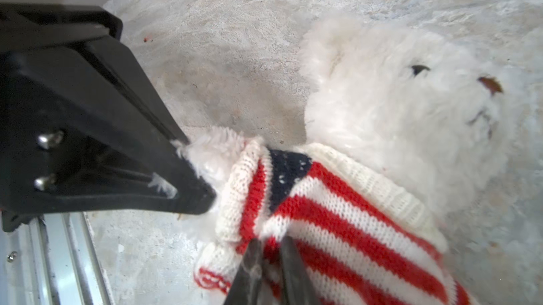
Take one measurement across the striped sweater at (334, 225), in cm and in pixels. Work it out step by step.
Real size ≈ 10.7 cm
Edge pixels: (218, 211), (445, 240)
Size in the image = √((445 − 218)² + (240 − 211)²) = 229 px
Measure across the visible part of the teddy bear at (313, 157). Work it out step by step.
Real size ≈ 14.9 cm
Edge pixels: (189, 143), (489, 178)
Size in the image = √((489 − 189)² + (178 − 143)²) = 302 px
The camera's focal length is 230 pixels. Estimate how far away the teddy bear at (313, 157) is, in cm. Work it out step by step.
Depth = focal length × real size ÷ size in the image = 230 × 14.9 ÷ 302 = 11.3 cm
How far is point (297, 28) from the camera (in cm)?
30.2
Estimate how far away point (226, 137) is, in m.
0.103
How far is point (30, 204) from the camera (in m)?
0.088
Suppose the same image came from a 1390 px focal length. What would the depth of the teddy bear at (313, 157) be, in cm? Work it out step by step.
Depth = focal length × real size ÷ size in the image = 1390 × 14.9 ÷ 302 = 68.6 cm
